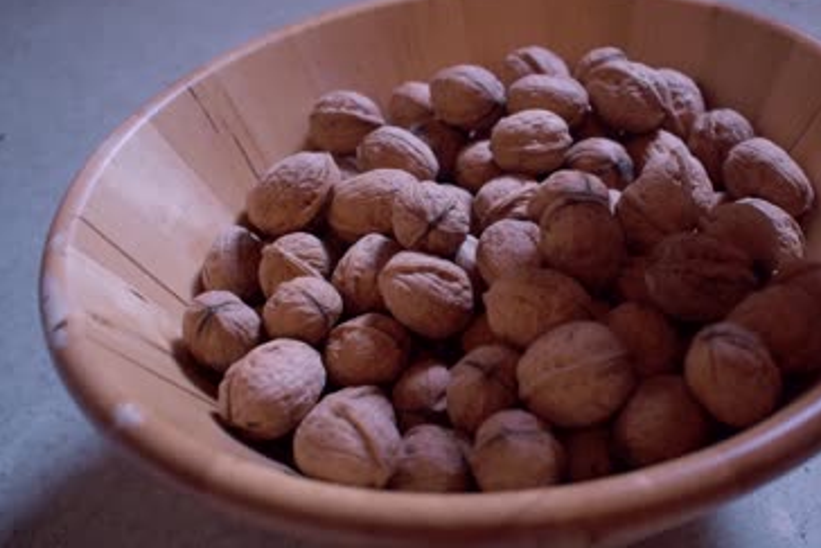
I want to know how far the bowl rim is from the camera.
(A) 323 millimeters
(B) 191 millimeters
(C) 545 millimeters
(A)
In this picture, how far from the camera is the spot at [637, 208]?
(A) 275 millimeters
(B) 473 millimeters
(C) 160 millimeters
(B)
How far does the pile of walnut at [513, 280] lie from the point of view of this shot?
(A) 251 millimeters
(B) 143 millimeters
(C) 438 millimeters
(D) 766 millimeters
(C)
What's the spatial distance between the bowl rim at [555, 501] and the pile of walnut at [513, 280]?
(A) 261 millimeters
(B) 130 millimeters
(B)
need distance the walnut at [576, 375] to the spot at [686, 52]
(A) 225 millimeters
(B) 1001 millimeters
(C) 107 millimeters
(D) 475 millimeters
(A)
